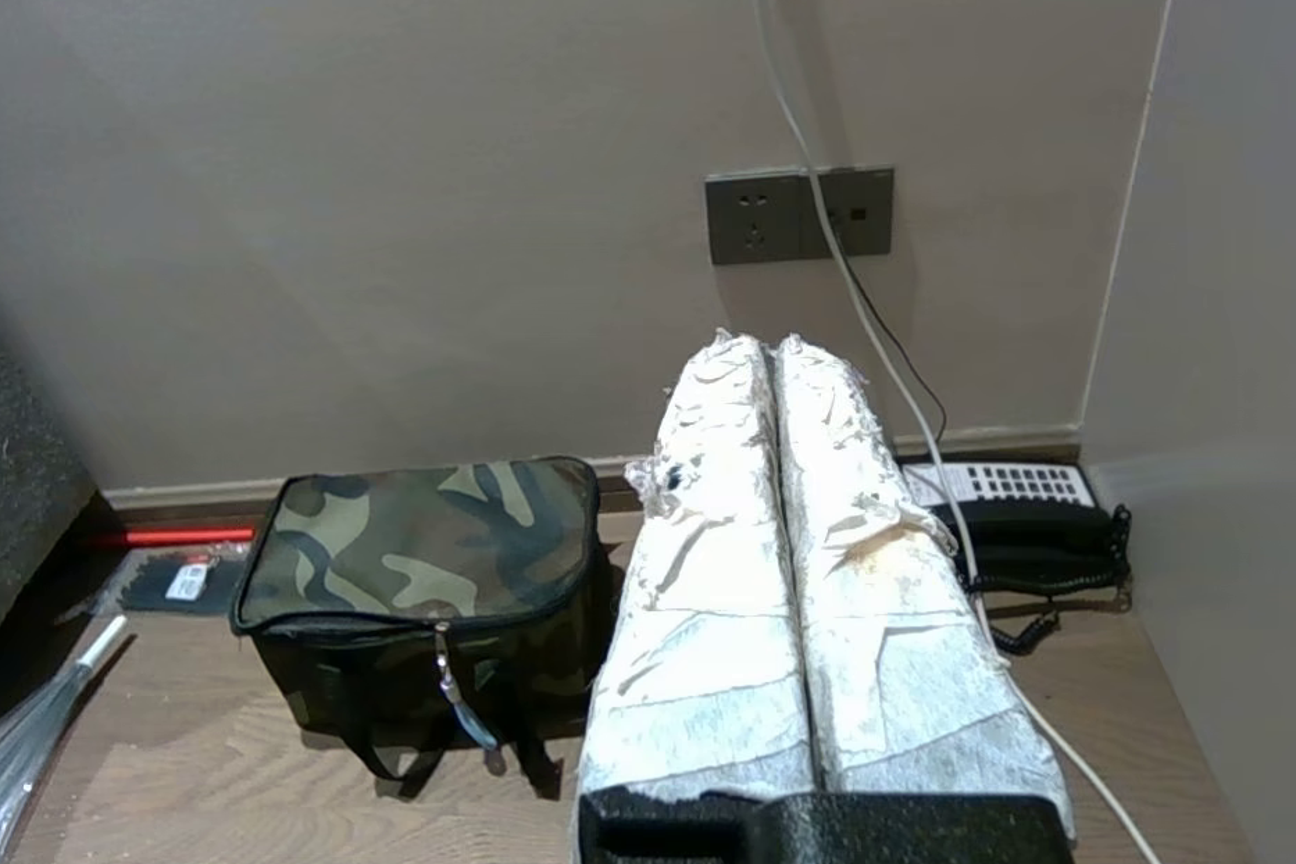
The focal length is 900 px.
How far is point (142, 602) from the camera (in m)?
1.016
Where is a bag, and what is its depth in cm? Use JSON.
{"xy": [425, 607], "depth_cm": 76.7}
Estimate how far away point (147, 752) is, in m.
0.870
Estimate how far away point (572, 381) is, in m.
0.965
